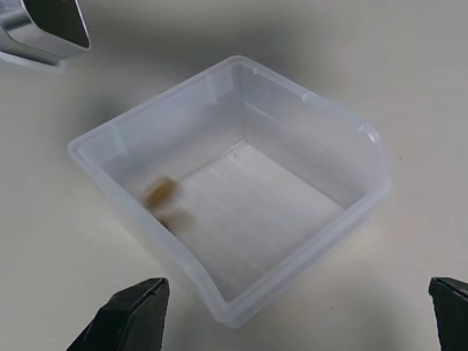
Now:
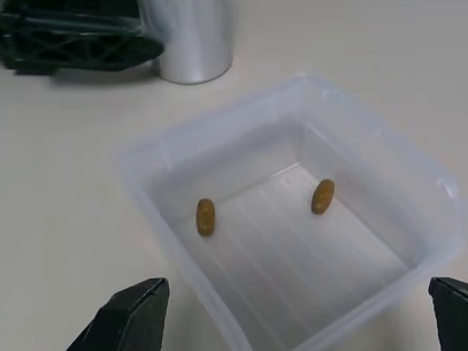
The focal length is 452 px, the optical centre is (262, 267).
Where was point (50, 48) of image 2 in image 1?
moved
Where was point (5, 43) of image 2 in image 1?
moved
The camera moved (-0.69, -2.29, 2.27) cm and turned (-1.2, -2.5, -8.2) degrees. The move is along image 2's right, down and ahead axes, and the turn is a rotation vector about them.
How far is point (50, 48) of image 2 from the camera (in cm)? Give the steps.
Match in image 1: it moved, so can't triangulate
Depth by eye ≈ 21.6 cm
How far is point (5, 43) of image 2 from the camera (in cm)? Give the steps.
Match in image 1: it moved, so can't triangulate
Depth by eye ≈ 21.3 cm
